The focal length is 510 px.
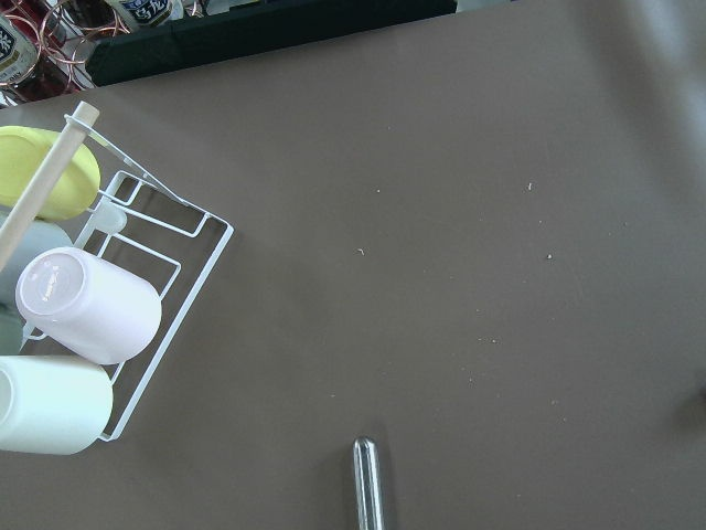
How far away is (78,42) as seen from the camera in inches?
23.80

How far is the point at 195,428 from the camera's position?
0.473m

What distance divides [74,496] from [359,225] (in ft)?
1.191

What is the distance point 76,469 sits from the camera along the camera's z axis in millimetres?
472

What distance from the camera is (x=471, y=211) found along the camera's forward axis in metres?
0.498

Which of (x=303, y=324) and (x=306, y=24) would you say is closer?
(x=303, y=324)

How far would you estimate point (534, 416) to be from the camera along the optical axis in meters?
0.458

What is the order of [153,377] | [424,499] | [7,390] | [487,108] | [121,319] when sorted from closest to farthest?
[7,390]
[121,319]
[424,499]
[153,377]
[487,108]

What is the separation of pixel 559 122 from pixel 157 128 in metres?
0.411

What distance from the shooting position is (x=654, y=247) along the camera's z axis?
481 mm

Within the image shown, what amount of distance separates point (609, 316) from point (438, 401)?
17.6 cm

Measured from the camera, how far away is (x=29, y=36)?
552mm

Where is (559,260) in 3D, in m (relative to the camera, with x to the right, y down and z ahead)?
(0.194, -0.007, 0.484)

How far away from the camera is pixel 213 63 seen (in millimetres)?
547

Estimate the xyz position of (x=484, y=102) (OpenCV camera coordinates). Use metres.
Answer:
(0.133, -0.168, 0.519)

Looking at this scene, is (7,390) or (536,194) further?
(536,194)

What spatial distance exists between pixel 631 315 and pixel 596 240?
0.076 meters

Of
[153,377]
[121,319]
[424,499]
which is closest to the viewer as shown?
[121,319]

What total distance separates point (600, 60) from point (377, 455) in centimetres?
44.8

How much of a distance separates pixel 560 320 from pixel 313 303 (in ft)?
0.755

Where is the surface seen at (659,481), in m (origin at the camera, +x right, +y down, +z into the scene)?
(0.264, 0.185, 0.441)

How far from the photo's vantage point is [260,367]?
481 millimetres
